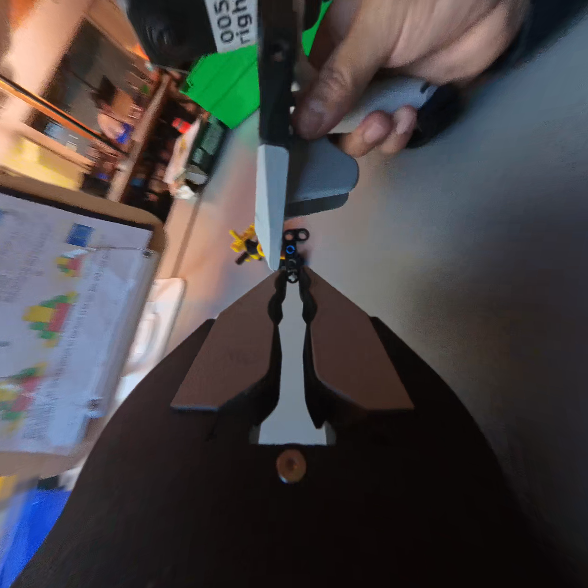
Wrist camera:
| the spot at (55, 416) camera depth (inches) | 11 |
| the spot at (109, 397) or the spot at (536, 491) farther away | spot at (109, 397) |
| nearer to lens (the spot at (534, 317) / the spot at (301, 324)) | spot at (534, 317) |
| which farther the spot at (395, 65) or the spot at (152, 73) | spot at (152, 73) |
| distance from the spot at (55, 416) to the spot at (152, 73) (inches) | 219 |
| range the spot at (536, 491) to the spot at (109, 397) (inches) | 14 |
